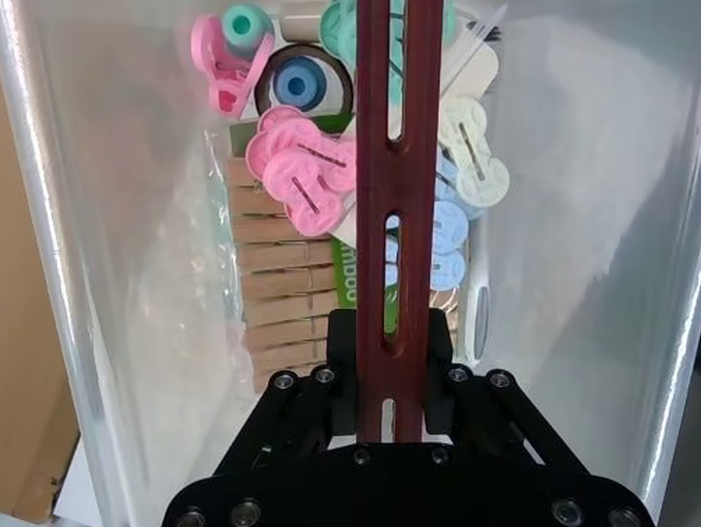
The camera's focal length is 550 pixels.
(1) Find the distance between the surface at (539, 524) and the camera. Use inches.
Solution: The camera is 4.2 inches from the surface at (539, 524).
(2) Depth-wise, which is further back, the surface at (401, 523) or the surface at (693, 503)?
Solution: That's the surface at (693, 503).
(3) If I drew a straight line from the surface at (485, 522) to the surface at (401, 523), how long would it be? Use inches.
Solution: The distance is about 0.7 inches.
